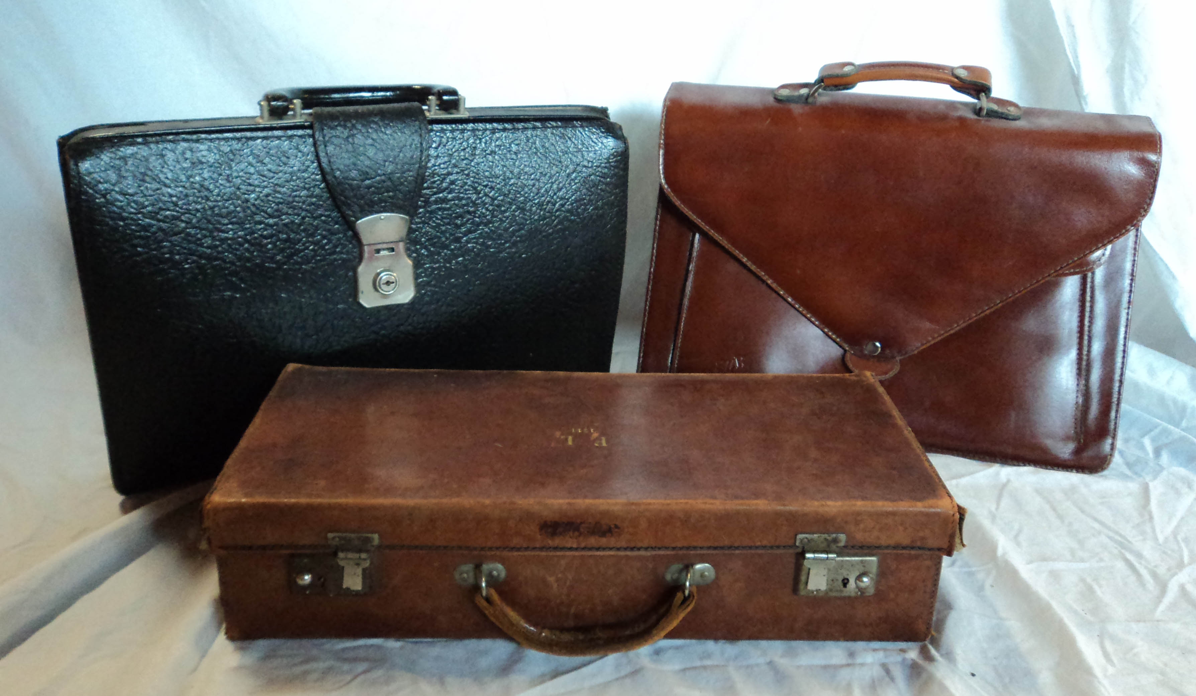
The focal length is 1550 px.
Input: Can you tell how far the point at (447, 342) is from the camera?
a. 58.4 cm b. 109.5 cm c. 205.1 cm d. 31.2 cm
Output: b
